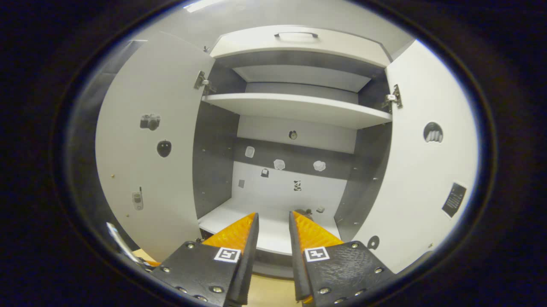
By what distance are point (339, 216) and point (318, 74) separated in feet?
2.02

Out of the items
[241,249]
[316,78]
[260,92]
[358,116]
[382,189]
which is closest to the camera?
[241,249]

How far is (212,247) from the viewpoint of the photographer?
6.5cm

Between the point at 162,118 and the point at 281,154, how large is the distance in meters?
0.45

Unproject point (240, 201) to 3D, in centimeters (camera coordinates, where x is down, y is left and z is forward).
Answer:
(23.6, 16.0, 60.2)

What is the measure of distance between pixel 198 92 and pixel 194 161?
21.7 cm

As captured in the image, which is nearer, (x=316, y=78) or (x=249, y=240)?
(x=249, y=240)

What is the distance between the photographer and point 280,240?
0.36m

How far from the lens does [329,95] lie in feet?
1.58

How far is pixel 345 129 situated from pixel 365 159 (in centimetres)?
19.3

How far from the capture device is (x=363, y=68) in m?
0.23

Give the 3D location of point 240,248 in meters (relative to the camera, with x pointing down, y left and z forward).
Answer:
(0.073, 0.024, 0.074)

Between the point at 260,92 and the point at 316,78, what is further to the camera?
the point at 260,92

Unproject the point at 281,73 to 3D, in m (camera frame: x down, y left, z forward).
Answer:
(-0.342, -0.024, 0.404)

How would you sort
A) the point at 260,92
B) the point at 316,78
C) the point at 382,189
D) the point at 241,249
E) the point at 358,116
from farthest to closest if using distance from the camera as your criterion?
the point at 260,92 > the point at 316,78 > the point at 358,116 > the point at 382,189 > the point at 241,249

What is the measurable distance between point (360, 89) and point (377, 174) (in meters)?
0.37

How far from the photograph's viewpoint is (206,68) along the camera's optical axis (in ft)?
0.87

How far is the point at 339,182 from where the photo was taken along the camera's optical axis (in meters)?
0.52

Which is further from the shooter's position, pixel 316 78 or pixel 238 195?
pixel 238 195

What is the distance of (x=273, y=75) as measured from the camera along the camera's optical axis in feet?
1.44

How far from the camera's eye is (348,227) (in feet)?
1.11

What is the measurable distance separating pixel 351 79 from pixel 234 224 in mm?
515

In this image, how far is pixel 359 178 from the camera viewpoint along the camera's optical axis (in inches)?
15.10
